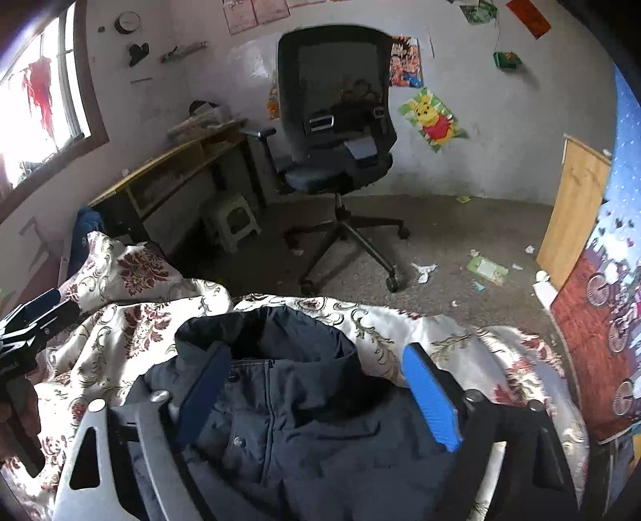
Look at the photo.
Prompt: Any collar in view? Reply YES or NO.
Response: YES

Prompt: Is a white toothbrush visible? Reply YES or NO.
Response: NO

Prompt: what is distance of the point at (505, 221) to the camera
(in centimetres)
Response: approx. 123.3 cm

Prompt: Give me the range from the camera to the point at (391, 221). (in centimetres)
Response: approx. 122.2 cm

